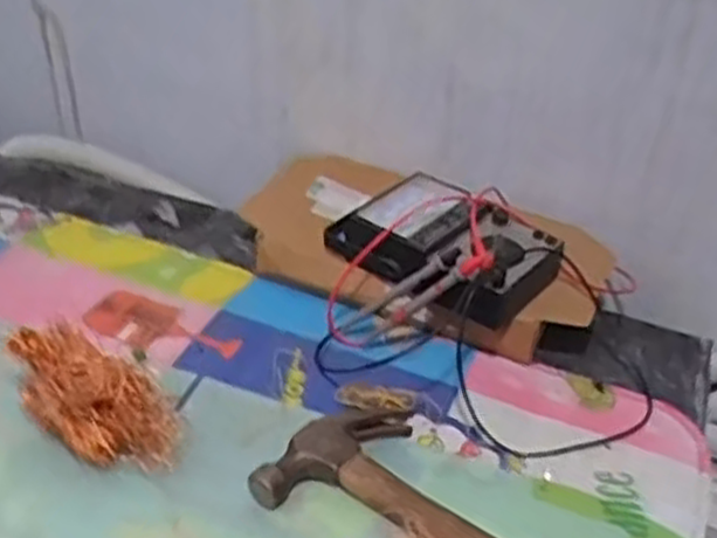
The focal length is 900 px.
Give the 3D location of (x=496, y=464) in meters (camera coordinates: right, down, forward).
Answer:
(0.103, 0.146, 0.674)

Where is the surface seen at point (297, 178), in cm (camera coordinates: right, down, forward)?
(-5.8, -8.6, 85.9)

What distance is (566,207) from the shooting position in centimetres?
91.5

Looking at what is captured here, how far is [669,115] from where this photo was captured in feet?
2.54

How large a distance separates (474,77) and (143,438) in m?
0.43

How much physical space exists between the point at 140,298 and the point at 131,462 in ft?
0.62

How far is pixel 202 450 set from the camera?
66.7 centimetres

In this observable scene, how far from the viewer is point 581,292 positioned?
77.0 cm

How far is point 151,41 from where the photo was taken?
0.91 meters

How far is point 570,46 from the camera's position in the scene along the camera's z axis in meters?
0.76

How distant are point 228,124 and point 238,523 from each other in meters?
0.46

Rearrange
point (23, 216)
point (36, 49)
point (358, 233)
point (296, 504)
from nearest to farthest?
1. point (296, 504)
2. point (358, 233)
3. point (23, 216)
4. point (36, 49)

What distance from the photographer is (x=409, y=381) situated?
744mm

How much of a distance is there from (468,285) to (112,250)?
0.35 m

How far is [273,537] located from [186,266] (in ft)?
0.99

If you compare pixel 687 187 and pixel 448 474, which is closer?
pixel 448 474

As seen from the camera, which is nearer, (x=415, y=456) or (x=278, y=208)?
(x=415, y=456)

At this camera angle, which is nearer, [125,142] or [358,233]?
[358,233]

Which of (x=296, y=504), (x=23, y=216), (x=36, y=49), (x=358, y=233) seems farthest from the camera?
(x=36, y=49)

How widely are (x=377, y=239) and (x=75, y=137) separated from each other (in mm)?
434

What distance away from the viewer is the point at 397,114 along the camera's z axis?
2.936 ft

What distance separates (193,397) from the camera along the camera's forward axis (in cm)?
71.1

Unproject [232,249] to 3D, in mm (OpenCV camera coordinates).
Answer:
(-120, -18, 860)
